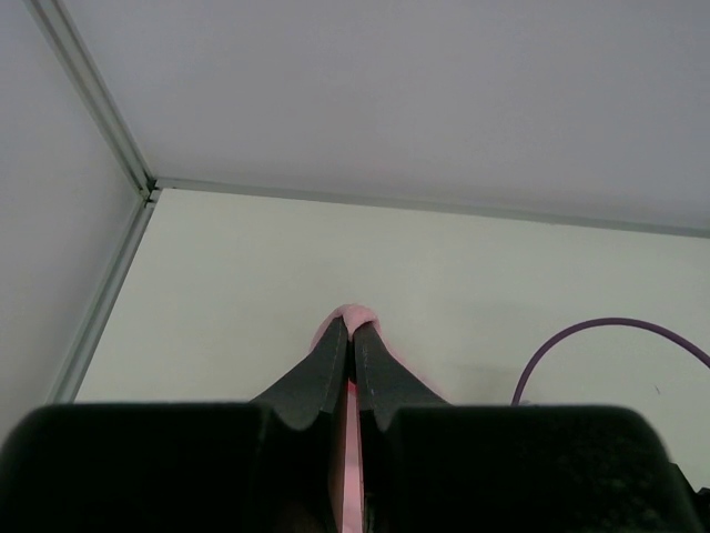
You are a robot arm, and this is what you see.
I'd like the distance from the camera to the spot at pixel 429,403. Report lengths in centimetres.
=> 7.6 cm
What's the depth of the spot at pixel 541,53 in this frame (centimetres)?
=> 53.2 cm
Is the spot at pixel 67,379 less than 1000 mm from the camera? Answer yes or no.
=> yes
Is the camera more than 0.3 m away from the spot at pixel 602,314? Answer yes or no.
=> yes
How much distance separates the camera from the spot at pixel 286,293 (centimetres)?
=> 65.7 cm
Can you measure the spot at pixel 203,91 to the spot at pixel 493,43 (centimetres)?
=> 39.3 cm
